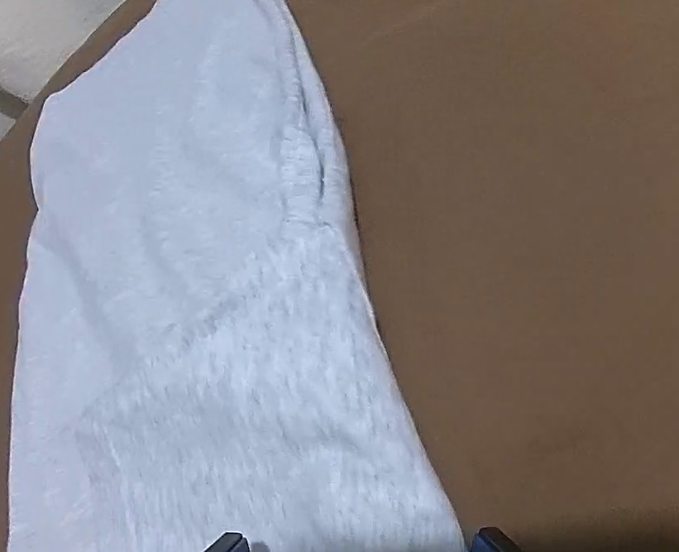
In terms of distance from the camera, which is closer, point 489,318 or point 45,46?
point 489,318

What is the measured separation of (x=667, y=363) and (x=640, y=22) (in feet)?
0.405

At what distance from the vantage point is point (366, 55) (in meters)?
0.273

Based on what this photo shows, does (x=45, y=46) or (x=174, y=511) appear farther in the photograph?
(x=45, y=46)

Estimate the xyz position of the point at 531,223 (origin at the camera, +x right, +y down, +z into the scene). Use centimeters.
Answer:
(5.8, -1.8, 18.5)

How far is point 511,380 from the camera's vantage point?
16.6 centimetres

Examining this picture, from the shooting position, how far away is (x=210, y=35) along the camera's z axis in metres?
0.354

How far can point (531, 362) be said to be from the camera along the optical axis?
0.164m

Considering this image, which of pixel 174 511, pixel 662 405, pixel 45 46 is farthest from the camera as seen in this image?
pixel 45 46

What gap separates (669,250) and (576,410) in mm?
51

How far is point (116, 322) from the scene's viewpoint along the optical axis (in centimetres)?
27.8

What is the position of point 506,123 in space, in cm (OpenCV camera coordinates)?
(5.7, -5.5, 20.8)

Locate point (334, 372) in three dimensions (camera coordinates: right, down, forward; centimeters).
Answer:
(-0.2, 3.0, 19.2)

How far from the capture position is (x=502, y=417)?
0.532 ft

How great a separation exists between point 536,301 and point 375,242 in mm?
67

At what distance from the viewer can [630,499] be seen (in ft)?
0.428

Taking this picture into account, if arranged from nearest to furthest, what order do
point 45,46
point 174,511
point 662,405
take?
point 662,405 < point 174,511 < point 45,46

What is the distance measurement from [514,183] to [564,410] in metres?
0.078

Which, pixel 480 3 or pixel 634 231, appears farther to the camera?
pixel 480 3

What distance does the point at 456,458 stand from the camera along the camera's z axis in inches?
6.50

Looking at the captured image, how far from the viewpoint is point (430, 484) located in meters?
0.159

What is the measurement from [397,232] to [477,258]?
0.116 feet

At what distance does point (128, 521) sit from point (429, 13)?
0.240 meters
